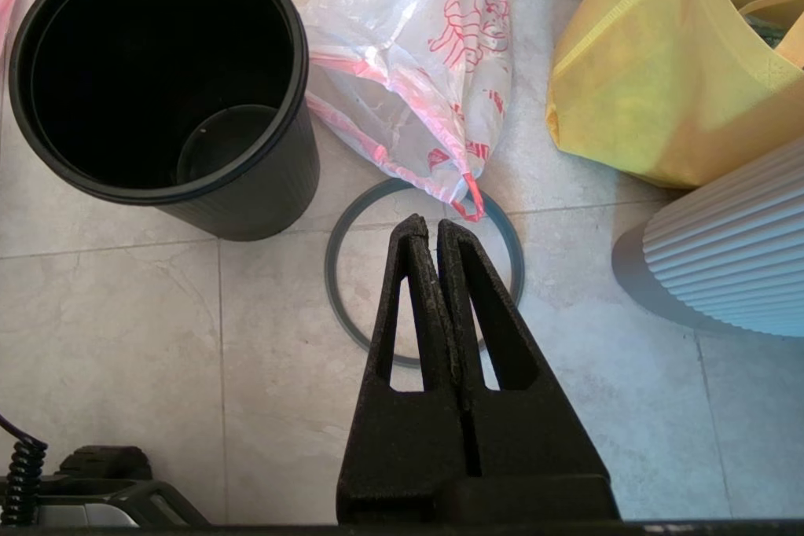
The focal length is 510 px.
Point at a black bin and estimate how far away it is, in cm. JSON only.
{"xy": [161, 59], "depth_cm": 57.1}
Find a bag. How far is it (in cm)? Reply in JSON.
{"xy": [678, 98], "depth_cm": 50.8}
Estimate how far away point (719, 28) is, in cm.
39.8
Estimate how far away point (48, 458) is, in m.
0.631
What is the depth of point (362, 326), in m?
0.653
